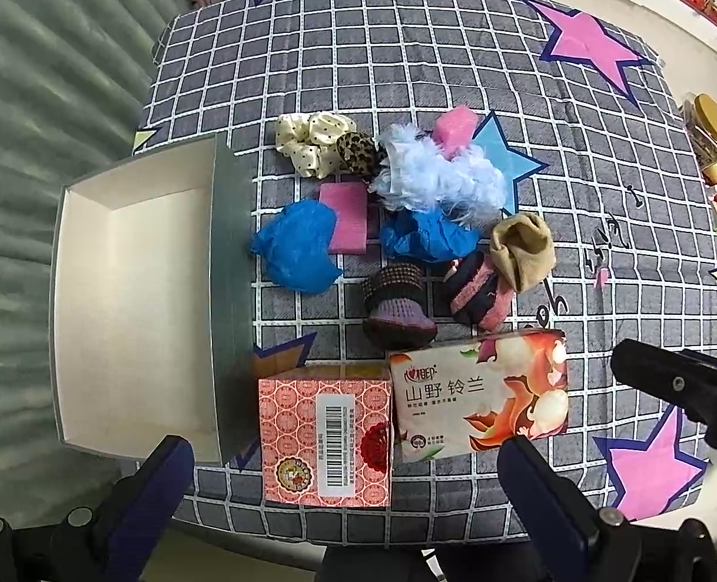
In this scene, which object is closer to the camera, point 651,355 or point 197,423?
point 651,355

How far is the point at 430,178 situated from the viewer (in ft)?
0.912

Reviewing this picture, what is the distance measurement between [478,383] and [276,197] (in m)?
0.267

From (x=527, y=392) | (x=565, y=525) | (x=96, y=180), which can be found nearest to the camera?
(x=565, y=525)

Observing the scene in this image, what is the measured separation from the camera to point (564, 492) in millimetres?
70

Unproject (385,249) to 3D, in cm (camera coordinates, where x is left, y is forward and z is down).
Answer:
(-2.4, 31.4, -3.6)

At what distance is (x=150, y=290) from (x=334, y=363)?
224 millimetres

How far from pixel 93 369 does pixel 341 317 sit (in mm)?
293

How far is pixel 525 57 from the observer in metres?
0.366

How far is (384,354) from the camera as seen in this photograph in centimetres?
34.0

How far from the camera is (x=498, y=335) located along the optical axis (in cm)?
28.5

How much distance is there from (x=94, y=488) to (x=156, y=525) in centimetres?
108.1

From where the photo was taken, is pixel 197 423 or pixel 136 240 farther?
pixel 136 240

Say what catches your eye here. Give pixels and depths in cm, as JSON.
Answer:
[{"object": "grey checked cloth", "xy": [412, 52], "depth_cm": 37.9}, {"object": "empty white box", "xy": [136, 311], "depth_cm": 35.9}, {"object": "red carton", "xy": [324, 435], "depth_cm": 18.9}, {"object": "tissue pack", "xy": [480, 398], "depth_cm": 26.5}, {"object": "tan sock", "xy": [520, 252], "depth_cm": 28.7}]

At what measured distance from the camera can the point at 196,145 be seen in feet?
0.936

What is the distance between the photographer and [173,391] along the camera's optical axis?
34.3 cm

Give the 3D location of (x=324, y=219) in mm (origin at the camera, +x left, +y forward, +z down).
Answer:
(29, 309, -62)

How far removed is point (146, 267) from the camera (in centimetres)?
36.5
